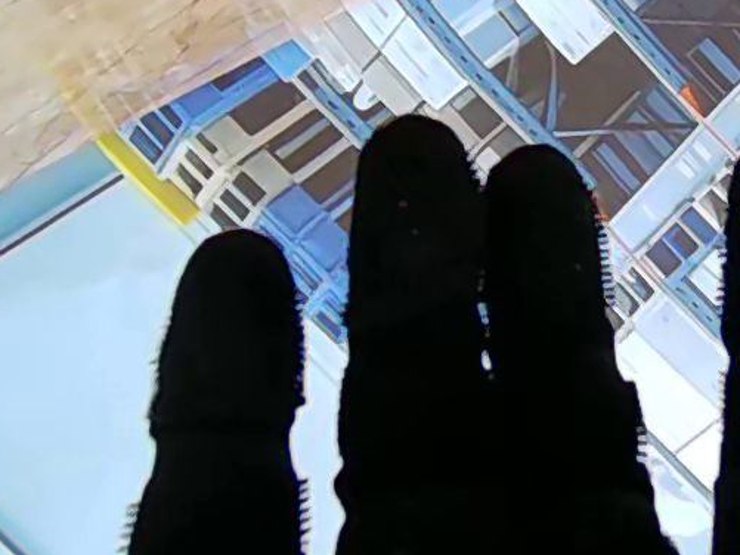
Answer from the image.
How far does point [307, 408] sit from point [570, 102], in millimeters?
289 mm or so.
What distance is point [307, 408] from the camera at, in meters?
The camera is 0.484 m from point [307, 408].
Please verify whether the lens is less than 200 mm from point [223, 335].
yes
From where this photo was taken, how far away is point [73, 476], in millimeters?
453 mm from the camera.
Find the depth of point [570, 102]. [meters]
That's 0.582 m.
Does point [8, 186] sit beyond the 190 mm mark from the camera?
yes
